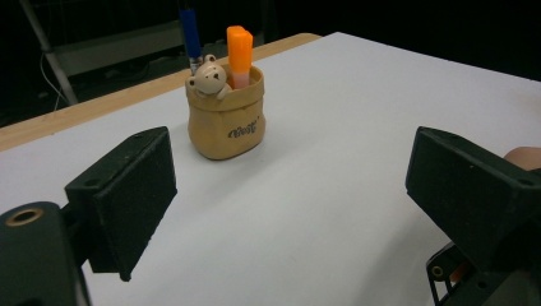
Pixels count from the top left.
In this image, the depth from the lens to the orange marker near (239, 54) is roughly 0.25 m.
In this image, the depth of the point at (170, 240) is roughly 0.22 m.
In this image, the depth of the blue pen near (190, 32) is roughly 0.23 m.
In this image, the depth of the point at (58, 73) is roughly 1.37 m.
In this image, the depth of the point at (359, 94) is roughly 0.42 m.
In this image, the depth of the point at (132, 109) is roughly 0.38 m.
